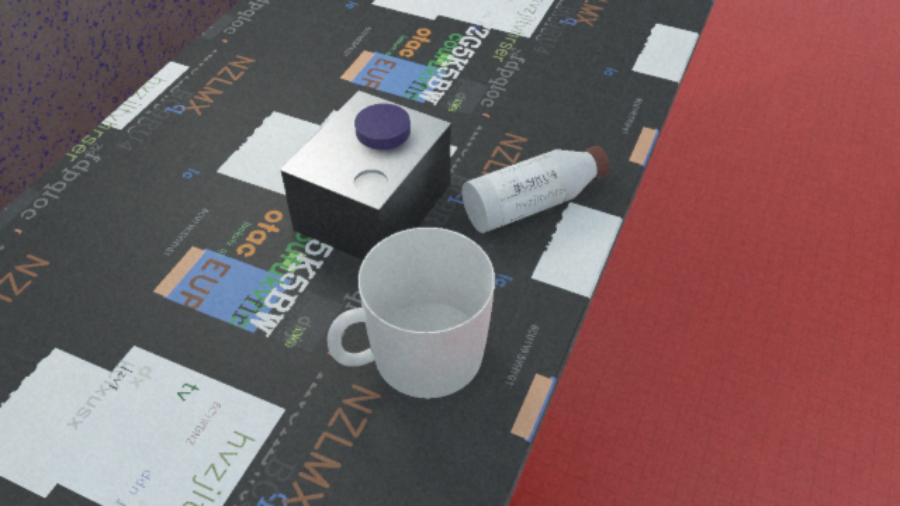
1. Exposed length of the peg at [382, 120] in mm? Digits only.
12
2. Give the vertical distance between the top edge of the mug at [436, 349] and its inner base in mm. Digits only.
88
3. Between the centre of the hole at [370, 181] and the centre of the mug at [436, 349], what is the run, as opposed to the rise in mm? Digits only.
128
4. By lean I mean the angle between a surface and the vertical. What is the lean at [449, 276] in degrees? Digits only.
3
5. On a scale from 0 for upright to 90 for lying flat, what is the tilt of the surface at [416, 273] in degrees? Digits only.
3
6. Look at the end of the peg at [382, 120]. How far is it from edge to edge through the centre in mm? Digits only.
49
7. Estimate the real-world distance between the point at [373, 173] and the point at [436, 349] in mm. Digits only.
188
